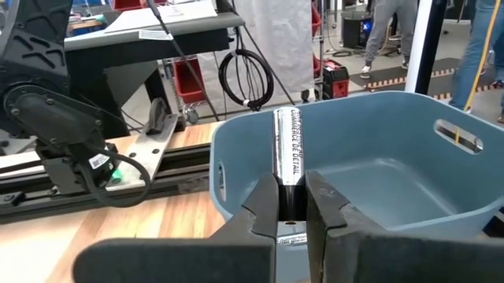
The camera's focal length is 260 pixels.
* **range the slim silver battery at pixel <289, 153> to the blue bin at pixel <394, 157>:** 21.3 cm
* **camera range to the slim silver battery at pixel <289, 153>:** 10.7 cm
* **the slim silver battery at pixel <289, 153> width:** 1.3 cm
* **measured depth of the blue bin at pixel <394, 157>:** 27.3 cm
